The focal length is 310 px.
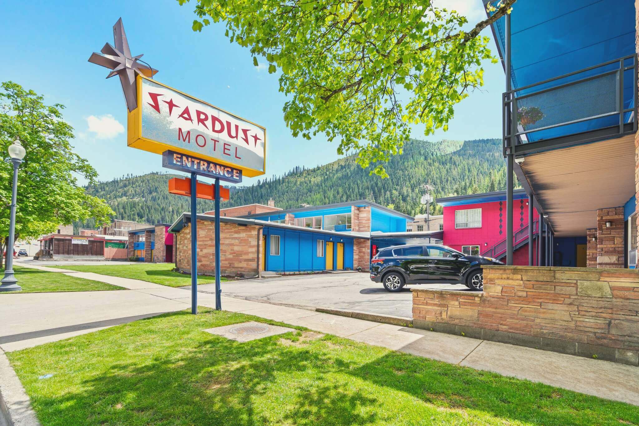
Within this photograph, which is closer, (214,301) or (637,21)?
(637,21)

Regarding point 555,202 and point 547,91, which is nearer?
point 547,91

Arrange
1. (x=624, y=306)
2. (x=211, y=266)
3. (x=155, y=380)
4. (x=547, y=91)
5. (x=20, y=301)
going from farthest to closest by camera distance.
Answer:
(x=211, y=266)
(x=20, y=301)
(x=547, y=91)
(x=624, y=306)
(x=155, y=380)

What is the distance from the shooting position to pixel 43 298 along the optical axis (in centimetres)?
980

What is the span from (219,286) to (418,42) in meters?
7.03

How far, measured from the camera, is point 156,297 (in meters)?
10.5

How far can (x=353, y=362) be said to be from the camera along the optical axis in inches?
165

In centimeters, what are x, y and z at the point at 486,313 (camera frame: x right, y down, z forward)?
(294, 177, 546)

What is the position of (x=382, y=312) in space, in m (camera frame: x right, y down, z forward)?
(1.60, 2.52, 7.84)

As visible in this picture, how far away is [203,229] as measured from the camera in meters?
20.3

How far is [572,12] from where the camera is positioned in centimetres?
550

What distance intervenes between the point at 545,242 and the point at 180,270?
72.2 feet

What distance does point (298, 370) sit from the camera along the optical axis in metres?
3.88

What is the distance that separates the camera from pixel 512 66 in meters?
7.41

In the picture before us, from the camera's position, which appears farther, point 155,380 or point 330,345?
point 330,345

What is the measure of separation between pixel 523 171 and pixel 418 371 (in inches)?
210

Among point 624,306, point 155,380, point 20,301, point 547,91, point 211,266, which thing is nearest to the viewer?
point 155,380

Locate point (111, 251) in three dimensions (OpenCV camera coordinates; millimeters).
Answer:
(-33255, 6087, 49469)

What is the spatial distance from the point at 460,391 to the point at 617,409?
1.38m

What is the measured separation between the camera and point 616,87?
4.93m

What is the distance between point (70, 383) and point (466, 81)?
7.81 meters

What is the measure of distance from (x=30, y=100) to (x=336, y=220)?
26.4 m

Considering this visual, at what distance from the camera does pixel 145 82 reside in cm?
637
